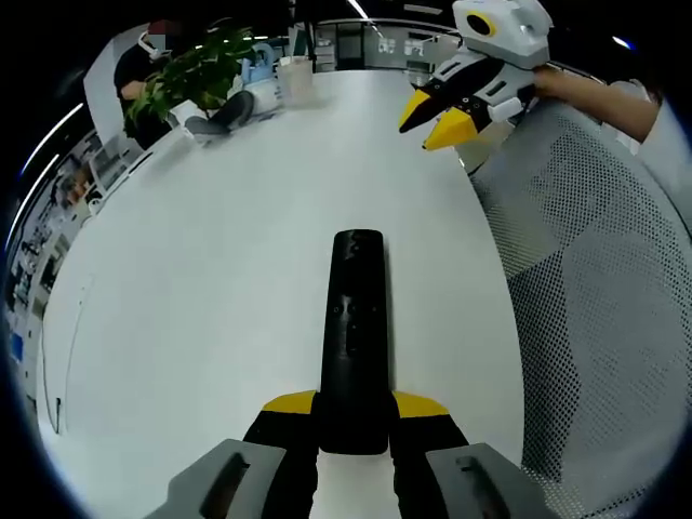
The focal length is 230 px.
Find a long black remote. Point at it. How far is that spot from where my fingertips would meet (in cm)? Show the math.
Where the fingertips would meet: pixel (355, 369), depth ≈ 12.4 cm
Long black remote: pixel (354, 397), depth ≈ 10.0 cm
Ahead = object depth - fingertip depth = 10.0 - 12.4 = -2.4 cm
Right of the fingertips ≈ 0.0 cm
Down from the fingertips ≈ 0.6 cm
Straight-line distance = √(ahead² + right² + down²) = √((-2.4)² + 0.0² + 0.6²) = 2.5 cm
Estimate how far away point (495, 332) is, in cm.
14.2
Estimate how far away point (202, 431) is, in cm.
10.5
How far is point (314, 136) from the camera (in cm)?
30.9
